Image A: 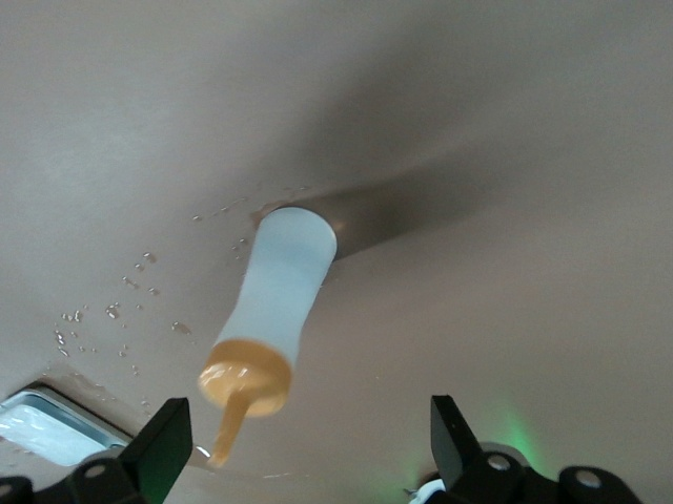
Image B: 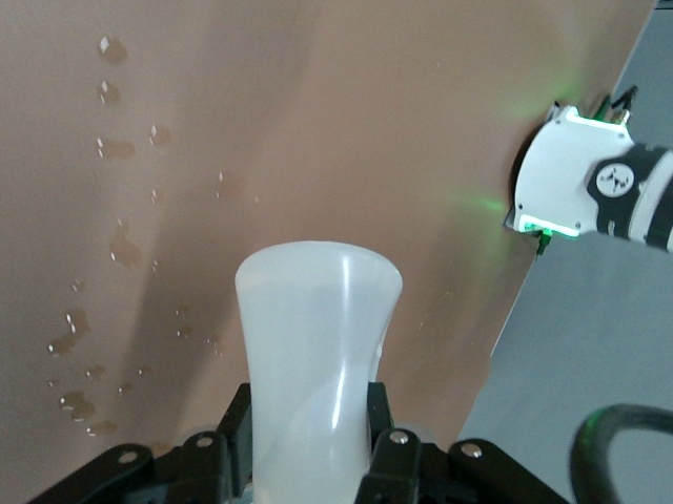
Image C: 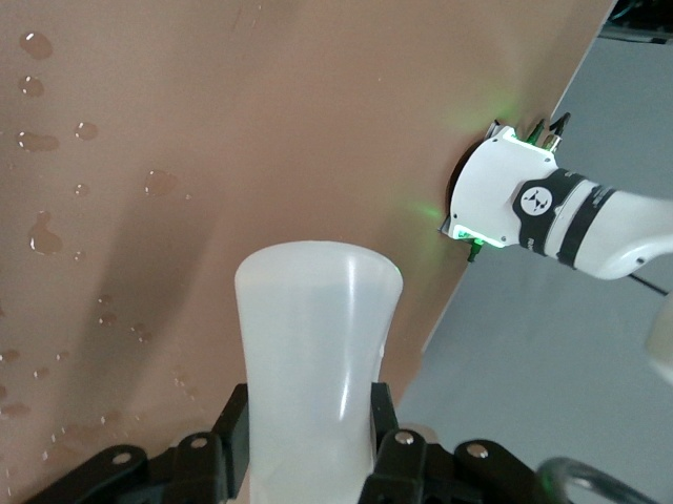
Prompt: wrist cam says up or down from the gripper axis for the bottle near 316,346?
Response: Up

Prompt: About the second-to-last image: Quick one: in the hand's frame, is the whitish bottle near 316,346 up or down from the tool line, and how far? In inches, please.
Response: 1.3 inches up

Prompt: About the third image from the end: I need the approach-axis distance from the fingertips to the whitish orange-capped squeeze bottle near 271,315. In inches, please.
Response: About 3.9 inches

